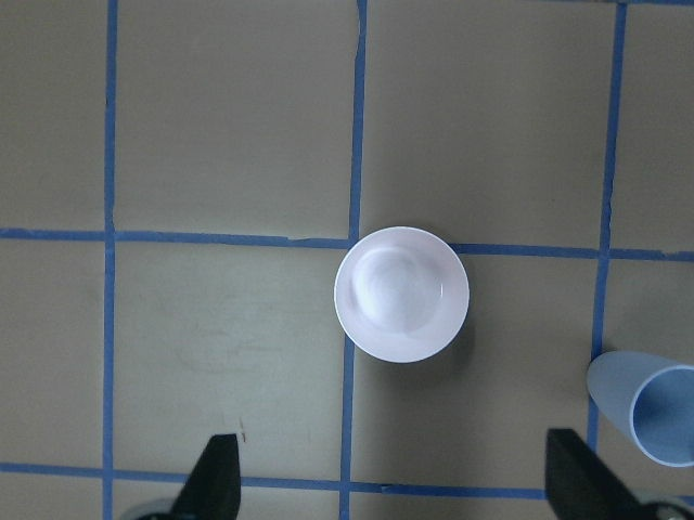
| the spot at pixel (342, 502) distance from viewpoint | 500 mm |
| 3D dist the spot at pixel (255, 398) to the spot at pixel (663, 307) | 405 mm |
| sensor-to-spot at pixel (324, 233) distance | 487 mm |
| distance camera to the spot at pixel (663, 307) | 483 mm |
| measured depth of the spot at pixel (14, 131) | 490 mm |
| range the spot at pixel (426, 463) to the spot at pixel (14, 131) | 519 mm |
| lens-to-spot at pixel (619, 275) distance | 482 mm |
